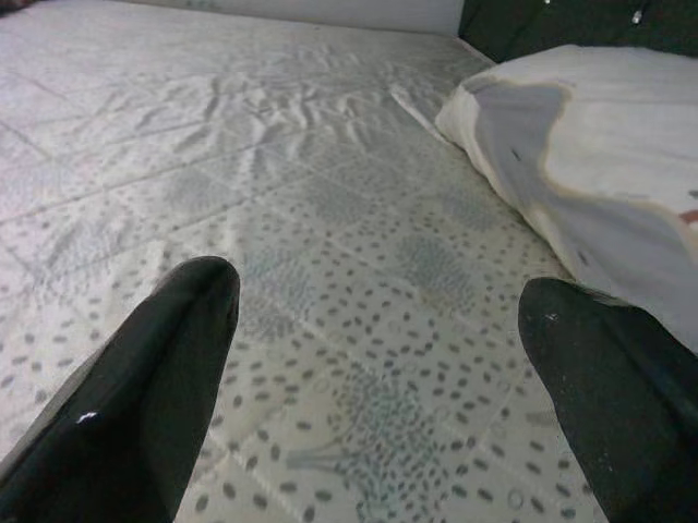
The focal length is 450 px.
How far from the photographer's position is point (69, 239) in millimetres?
366

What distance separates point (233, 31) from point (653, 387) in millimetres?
1174

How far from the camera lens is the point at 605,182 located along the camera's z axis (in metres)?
0.350

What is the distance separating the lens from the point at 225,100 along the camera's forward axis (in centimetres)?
66.7

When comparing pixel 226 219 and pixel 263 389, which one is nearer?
pixel 263 389

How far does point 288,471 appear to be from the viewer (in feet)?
0.774

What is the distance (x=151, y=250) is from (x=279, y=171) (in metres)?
0.188

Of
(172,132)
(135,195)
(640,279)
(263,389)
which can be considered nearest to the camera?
(263,389)

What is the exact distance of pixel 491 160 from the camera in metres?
0.516

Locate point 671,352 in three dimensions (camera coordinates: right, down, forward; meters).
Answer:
(0.047, 0.013, 0.065)

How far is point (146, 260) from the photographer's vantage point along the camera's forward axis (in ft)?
1.166

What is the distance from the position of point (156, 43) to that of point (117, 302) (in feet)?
2.488

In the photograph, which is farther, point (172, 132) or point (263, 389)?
point (172, 132)

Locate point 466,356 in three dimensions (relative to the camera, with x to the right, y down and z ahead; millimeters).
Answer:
(81, 69, 320)

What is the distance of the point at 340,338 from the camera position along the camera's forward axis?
315 mm

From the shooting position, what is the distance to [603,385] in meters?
0.072

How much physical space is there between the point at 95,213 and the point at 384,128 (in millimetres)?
419

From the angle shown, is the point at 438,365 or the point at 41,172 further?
the point at 41,172

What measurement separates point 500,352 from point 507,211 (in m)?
0.235

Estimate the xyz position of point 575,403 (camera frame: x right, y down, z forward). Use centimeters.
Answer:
(4.1, 2.6, 8.2)

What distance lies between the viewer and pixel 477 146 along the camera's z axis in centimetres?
54.6

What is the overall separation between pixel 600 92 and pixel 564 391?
1.336 ft

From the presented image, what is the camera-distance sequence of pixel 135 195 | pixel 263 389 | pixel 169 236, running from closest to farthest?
1. pixel 263 389
2. pixel 169 236
3. pixel 135 195
